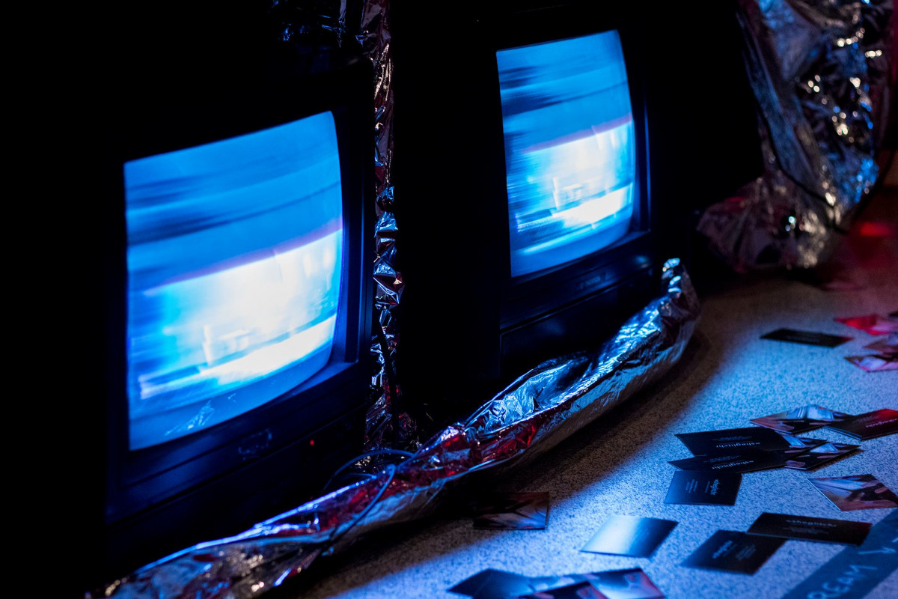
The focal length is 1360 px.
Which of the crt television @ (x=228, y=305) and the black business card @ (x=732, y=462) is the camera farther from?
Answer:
Farther: the black business card
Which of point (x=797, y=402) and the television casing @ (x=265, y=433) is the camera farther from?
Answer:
Farther: point (x=797, y=402)
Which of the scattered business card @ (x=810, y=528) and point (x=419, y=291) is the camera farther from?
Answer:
Farther: point (x=419, y=291)
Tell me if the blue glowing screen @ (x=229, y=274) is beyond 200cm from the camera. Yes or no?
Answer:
No
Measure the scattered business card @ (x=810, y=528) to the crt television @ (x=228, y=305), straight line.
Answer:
Around 425mm.
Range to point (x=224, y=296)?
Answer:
Around 851mm.
